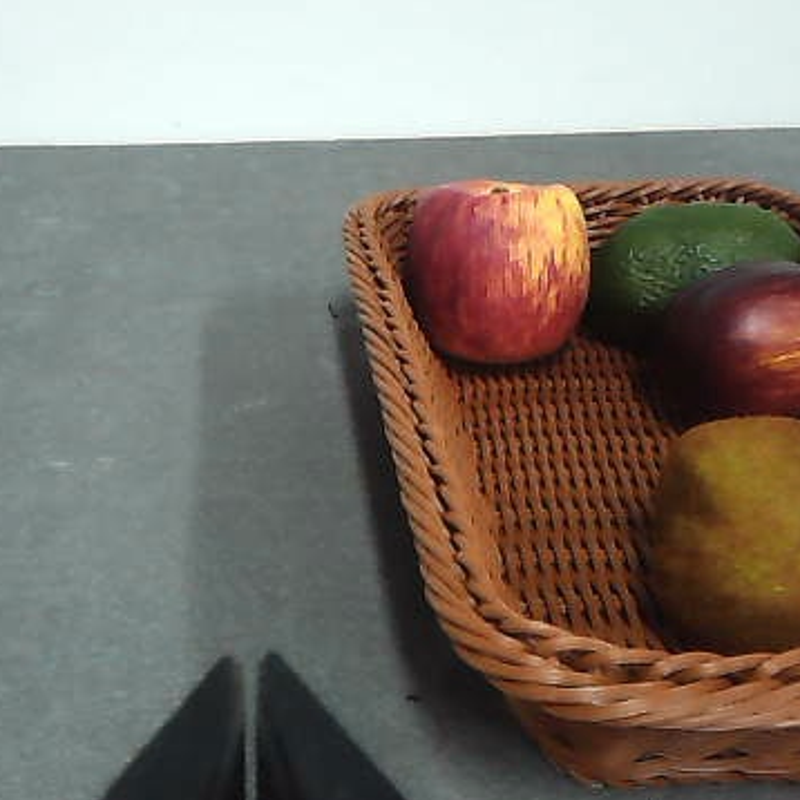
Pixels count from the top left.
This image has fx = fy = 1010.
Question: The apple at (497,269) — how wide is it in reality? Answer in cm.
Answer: I'd estimate 7cm.

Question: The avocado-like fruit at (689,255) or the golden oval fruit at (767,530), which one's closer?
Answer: The golden oval fruit is nearer.

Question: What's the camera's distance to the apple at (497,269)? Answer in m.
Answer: Its depth is about 0.37m.

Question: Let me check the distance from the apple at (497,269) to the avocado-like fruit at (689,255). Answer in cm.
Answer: Just about 8cm.

